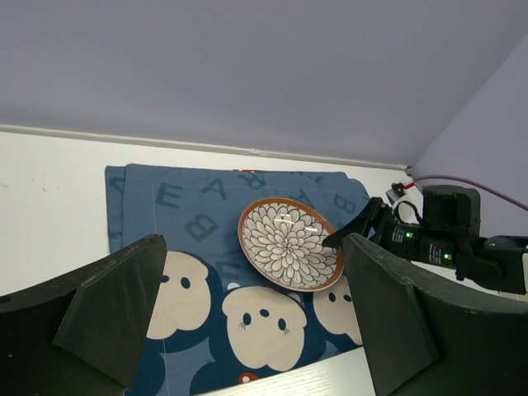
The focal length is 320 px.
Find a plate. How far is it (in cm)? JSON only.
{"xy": [283, 233], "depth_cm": 62.1}
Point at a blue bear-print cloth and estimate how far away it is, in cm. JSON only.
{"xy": [193, 206], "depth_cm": 59.6}
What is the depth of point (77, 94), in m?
0.593
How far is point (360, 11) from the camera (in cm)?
61.5
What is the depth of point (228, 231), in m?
0.586
